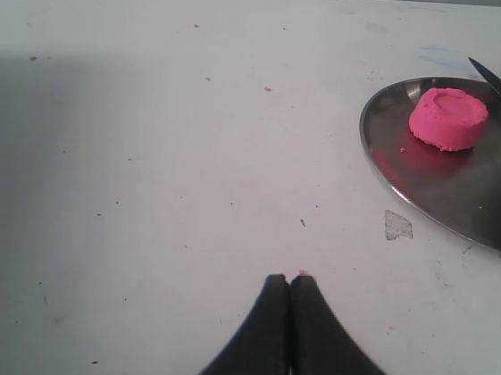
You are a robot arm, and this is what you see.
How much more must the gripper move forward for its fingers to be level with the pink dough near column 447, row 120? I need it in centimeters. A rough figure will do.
Approximately 29cm.

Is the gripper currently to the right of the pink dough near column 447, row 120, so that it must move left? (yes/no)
No.

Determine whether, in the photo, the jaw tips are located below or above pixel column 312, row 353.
Above.

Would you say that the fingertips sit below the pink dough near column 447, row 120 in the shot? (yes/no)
Yes.

